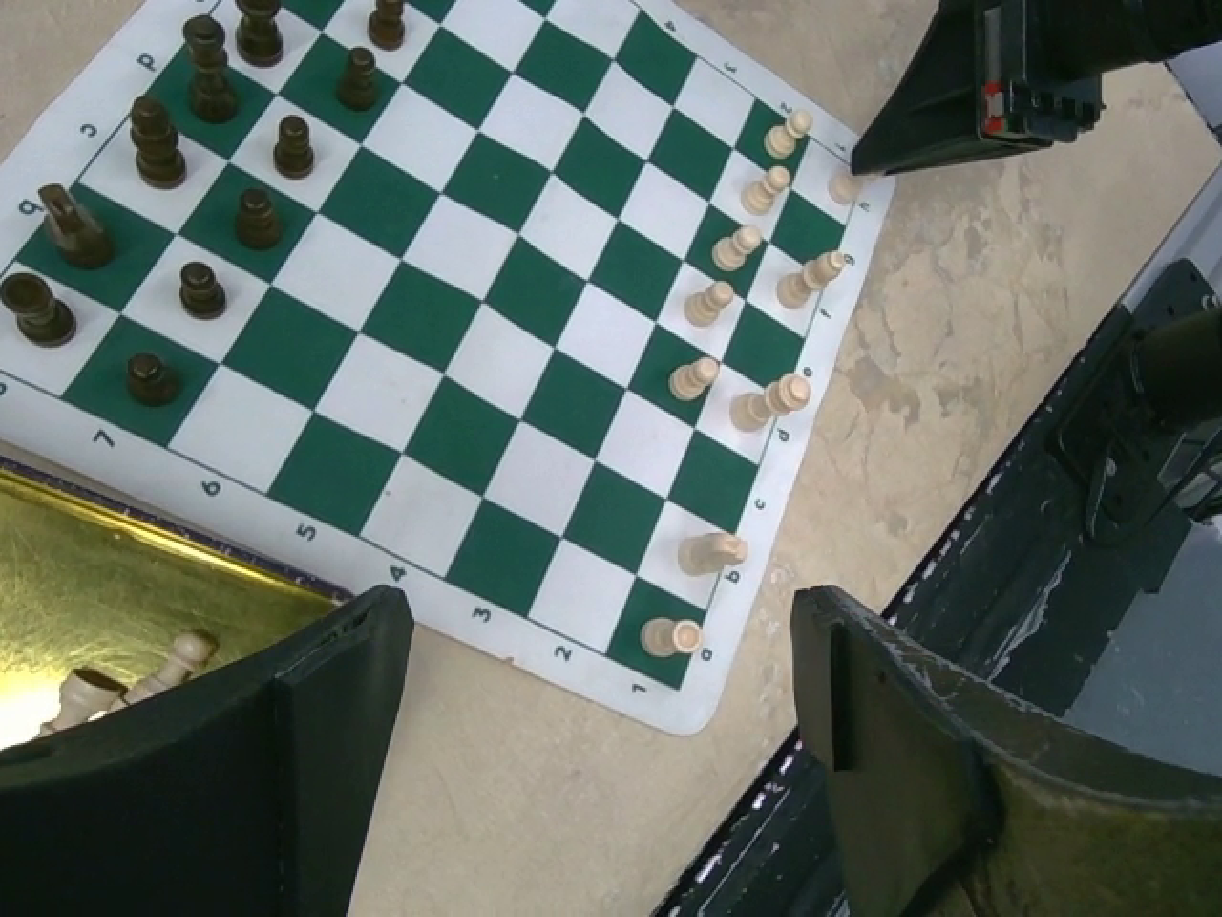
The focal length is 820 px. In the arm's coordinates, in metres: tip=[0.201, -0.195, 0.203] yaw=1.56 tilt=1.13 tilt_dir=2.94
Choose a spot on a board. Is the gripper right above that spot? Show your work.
Board: at (424, 430)
Going straight down, the gripper lands at: (446, 646)
Offset right in the image ≈ -0.015 m
Offset up in the image ≈ 0.084 m
Image right, in the arm's axes = (cos(yaw), sin(yaw)) = (cos(1.56), sin(1.56)) = (0.011, 1.000)
Image up, in the arm's axes = (-sin(yaw), cos(yaw)) = (-1.000, 0.011)
Move = offset right × image right + offset up × image up = -0.015 × (0.011, 1.000) + 0.084 × (-1.000, 0.011) = (-0.084, -0.014) m
Target = tip + move = (0.201, -0.195) + (-0.084, -0.014) = (0.117, -0.209) m
Length of the move = √((-0.084)² + (-0.014)²) = 0.085 m
Lined up (within 0.02 m)? 0.085 ≥ 0.02, so no
